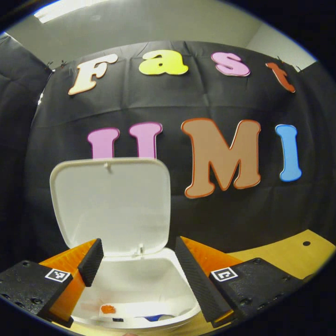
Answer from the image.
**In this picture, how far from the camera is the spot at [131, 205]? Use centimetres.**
Maybe 21.0 cm.

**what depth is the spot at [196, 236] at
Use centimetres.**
Close to 52.1 cm.

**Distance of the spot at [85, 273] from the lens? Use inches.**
Roughly 2.8 in from the viewpoint.

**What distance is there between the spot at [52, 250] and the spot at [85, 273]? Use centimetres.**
That's roughly 81.5 cm.

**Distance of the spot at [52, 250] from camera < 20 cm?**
No

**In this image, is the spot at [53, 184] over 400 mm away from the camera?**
No

